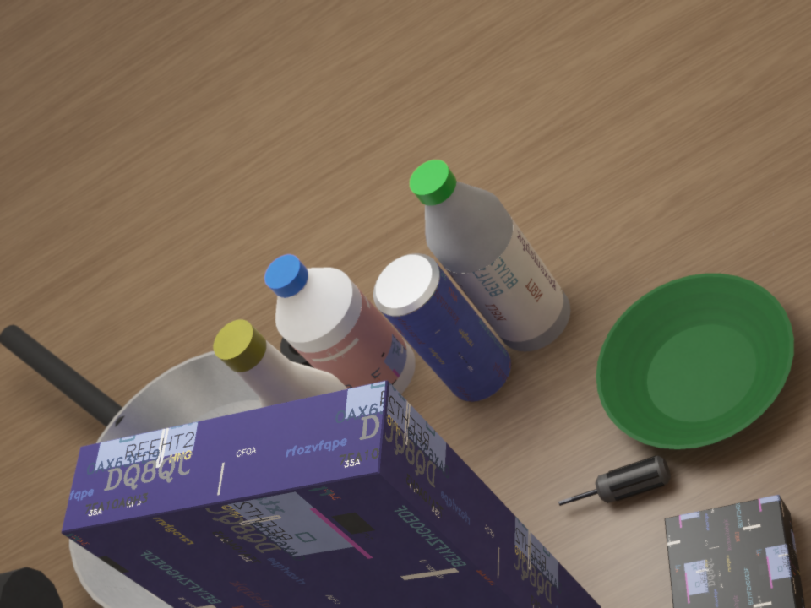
Which object has the greater depth, point [145, 472] or the plate at [694, 361]?
the plate at [694, 361]
Does the gap between the lens and the bottle at [490, 259] exceed 400 mm?
yes
What's the range from the camera to point [544, 320]? Roughly is fine.
1075 mm
How do point [617, 241] and the screwdriver at [628, 480] compare, which is closer to the camera?
the screwdriver at [628, 480]
